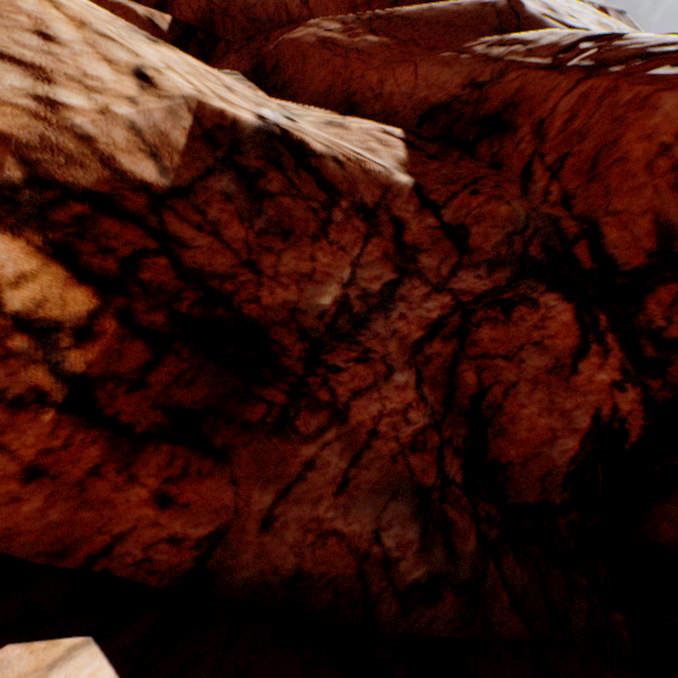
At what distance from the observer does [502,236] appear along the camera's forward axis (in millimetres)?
5470

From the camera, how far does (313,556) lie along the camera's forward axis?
4.20 m

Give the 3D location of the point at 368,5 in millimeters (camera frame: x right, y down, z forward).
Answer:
(1000, -11128, 12404)

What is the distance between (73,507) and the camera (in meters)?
3.83

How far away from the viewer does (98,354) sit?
12.1ft

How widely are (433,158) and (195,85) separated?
12.3ft

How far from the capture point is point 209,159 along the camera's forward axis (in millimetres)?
4404

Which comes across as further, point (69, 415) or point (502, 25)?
point (502, 25)

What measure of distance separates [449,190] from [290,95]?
21.6 ft

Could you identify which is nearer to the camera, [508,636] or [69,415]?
[69,415]

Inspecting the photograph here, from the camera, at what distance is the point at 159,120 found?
4.03 metres

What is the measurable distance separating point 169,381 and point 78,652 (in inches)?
94.6

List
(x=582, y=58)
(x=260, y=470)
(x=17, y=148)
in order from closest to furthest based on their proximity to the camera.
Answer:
1. (x=17, y=148)
2. (x=260, y=470)
3. (x=582, y=58)

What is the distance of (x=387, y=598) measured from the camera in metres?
4.27

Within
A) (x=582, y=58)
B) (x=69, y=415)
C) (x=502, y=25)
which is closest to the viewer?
(x=69, y=415)

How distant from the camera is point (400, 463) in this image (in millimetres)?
4622

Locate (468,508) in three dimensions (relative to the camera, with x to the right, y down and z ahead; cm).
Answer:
(172, 224, 494)

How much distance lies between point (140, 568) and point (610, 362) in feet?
20.8

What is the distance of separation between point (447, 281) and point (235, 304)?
2.94 m

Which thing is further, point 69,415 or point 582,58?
point 582,58

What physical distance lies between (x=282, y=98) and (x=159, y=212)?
272 inches

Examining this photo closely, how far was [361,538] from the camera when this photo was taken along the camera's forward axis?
4.35m

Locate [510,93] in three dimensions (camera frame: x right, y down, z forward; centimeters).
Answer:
(305, -435, 652)
